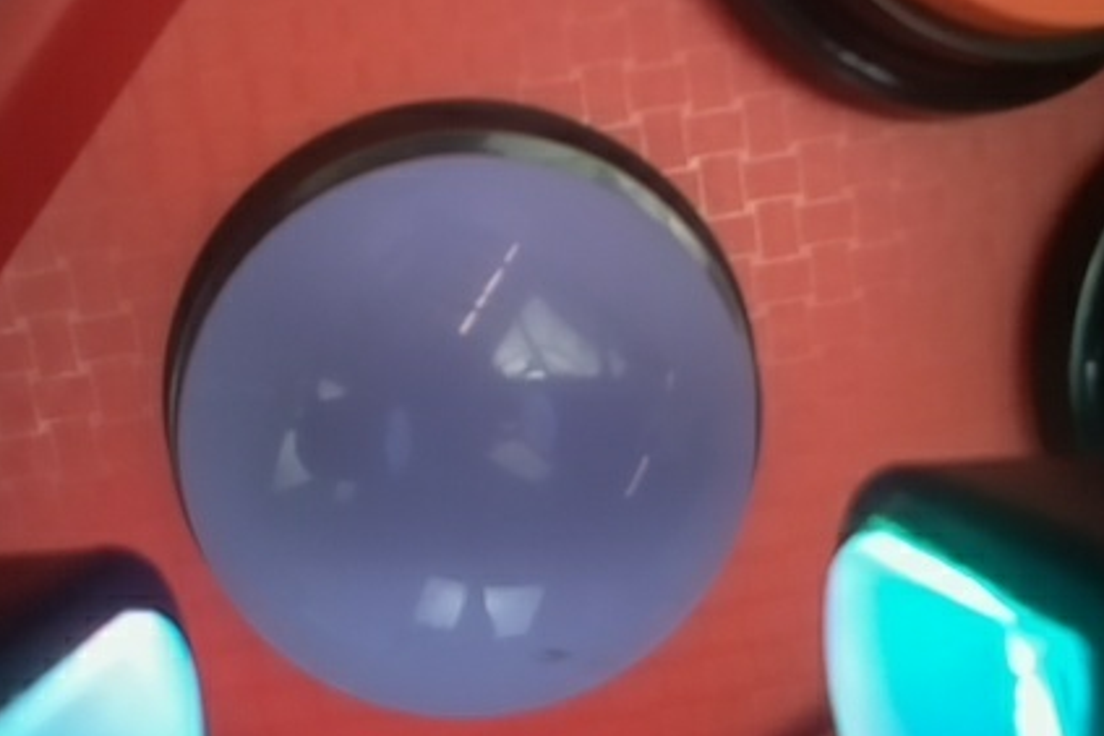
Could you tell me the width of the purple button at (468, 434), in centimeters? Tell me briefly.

To grasp the purple button at (468, 434), the gripper must open about 7.0 centimeters.

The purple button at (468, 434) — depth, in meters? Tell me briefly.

Along the camera's viewing axis, the purple button at (468, 434) is 0.100 meters out.

